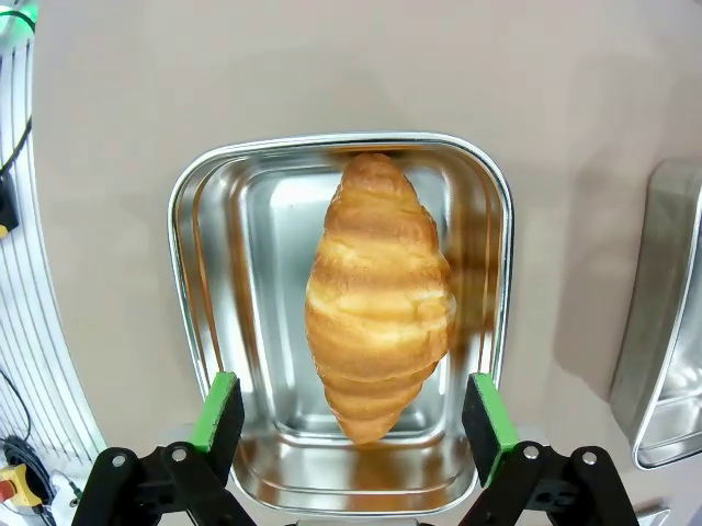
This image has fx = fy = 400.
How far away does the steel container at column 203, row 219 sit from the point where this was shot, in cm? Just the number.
15.8
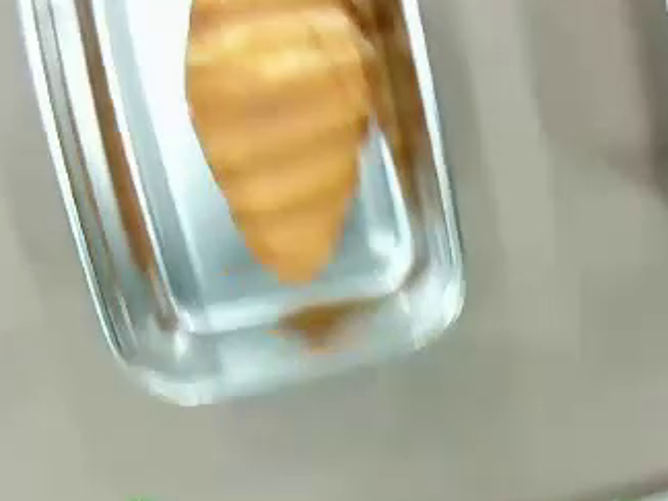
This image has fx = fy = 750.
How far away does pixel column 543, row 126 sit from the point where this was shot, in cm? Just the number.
30.0
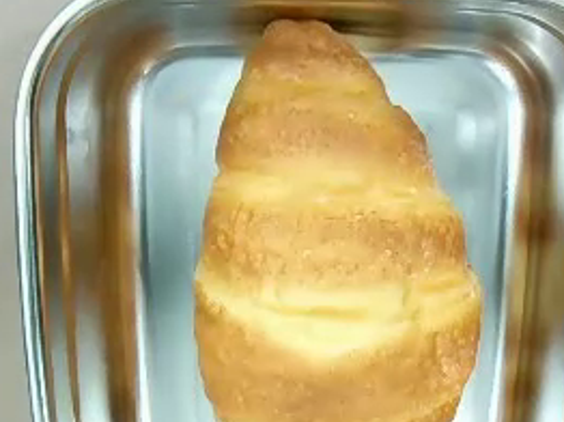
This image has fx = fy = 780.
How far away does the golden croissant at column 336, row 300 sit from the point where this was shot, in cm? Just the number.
15.9
